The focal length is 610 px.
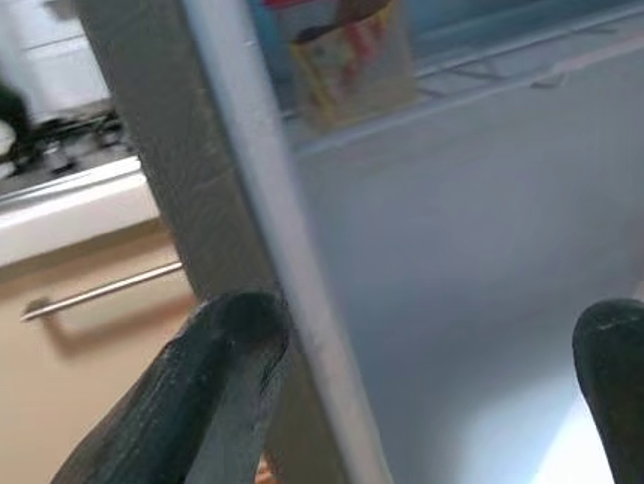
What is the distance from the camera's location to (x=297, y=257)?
0.167 m

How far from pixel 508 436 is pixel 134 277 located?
404mm

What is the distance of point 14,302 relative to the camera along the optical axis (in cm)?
59.5

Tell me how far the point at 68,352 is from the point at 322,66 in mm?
465

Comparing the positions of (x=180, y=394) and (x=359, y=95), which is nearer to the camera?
(x=180, y=394)

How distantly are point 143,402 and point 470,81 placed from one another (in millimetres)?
278

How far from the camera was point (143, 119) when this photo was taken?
0.144m

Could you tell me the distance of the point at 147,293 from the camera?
2.032ft

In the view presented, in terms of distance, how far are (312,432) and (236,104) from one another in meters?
0.099

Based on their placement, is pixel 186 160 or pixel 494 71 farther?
pixel 494 71

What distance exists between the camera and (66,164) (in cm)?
64.3

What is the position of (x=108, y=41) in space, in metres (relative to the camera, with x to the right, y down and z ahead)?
(-0.046, -0.043, 0.137)

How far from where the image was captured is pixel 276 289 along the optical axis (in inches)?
6.56

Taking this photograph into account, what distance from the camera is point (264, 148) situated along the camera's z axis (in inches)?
6.08

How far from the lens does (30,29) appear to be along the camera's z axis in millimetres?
831

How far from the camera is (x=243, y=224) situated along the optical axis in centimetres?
15.8

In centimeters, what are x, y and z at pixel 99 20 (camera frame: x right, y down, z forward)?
(-4.7, -4.7, 13.6)

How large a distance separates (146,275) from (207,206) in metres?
0.471

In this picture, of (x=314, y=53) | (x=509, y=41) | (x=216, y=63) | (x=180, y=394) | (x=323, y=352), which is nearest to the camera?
(x=180, y=394)

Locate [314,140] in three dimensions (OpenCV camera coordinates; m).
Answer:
(-0.003, -0.045, 0.273)

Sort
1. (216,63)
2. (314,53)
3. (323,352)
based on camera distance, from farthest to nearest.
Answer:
(314,53) → (323,352) → (216,63)

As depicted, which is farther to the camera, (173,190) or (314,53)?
(314,53)

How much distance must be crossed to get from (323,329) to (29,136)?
94.2 centimetres
